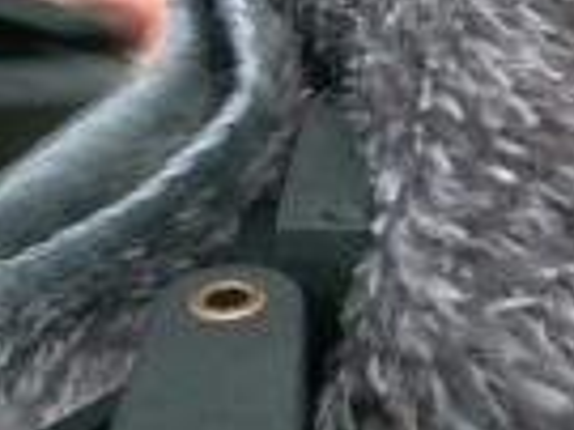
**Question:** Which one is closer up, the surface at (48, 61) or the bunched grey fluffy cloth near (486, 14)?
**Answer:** bunched grey fluffy cloth near (486, 14)

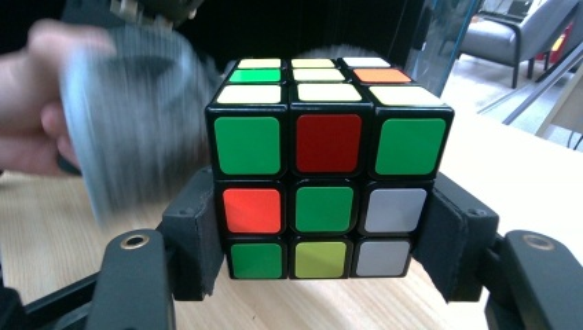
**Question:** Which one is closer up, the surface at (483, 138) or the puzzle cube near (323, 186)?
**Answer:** puzzle cube near (323, 186)

